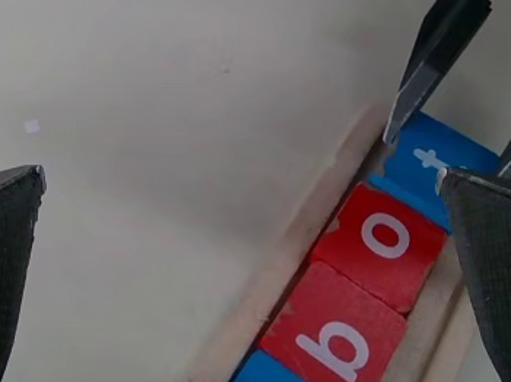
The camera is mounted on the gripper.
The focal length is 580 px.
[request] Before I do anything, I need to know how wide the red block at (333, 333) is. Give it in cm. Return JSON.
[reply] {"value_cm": 3.1}
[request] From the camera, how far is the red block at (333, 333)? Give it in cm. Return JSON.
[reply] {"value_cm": 15.6}
